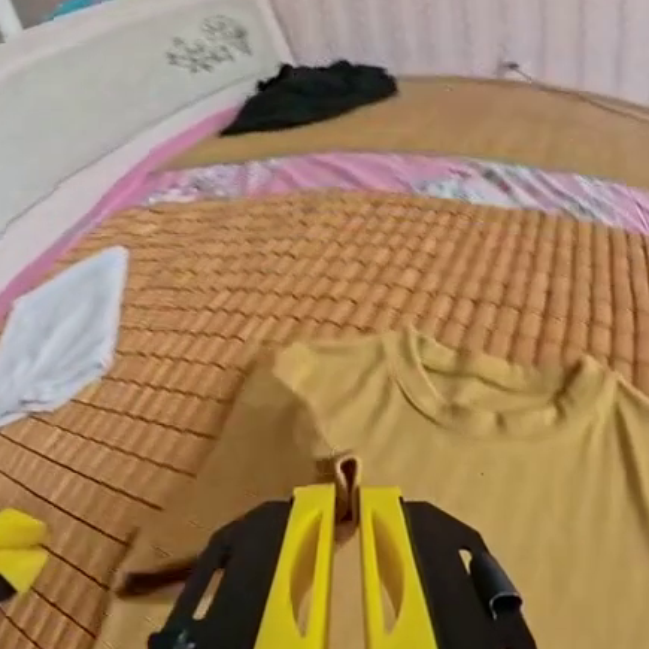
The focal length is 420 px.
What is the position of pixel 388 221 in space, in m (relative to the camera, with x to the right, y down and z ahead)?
(0.082, -0.140, 0.569)

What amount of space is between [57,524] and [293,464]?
232mm

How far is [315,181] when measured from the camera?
0.732m

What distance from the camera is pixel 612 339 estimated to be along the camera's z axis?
0.349m

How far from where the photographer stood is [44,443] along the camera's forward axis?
0.395 m

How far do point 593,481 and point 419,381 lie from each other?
0.159m

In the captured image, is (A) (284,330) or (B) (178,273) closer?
(A) (284,330)

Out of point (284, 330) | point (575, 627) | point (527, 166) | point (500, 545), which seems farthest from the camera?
point (527, 166)

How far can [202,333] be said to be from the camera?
18.07 inches

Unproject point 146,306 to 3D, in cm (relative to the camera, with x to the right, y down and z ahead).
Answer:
(-22.9, -3.5, 53.9)

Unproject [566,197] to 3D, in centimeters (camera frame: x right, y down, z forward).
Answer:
(34.2, -21.3, 57.2)

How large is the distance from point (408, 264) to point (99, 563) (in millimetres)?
428

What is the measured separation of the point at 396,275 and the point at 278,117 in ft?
2.693

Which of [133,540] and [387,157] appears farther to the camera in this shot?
[387,157]

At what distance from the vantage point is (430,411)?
319 millimetres

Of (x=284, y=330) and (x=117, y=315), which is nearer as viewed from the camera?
(x=284, y=330)

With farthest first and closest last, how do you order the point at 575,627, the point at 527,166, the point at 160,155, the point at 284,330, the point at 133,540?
1. the point at 160,155
2. the point at 527,166
3. the point at 284,330
4. the point at 133,540
5. the point at 575,627

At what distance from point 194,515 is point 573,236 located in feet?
1.740

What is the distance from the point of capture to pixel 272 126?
42.71 inches

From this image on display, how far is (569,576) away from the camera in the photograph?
20.0 cm

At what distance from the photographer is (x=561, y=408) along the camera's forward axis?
0.299m

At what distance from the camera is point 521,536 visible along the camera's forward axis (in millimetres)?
229

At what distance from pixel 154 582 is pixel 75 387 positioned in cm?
28.8
